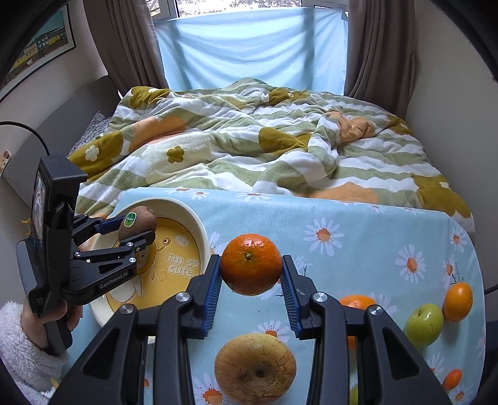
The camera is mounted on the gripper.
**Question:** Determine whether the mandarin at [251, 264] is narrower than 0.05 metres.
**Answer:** yes

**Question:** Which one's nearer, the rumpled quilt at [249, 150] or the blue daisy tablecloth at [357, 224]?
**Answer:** the blue daisy tablecloth

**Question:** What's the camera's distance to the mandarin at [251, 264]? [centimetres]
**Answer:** 9.8 centimetres

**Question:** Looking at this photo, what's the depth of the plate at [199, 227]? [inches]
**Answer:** 8.5 inches

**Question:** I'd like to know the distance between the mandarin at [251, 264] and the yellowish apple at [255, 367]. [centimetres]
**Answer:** 9.4 centimetres

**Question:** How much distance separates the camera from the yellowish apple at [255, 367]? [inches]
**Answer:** 4.4 inches

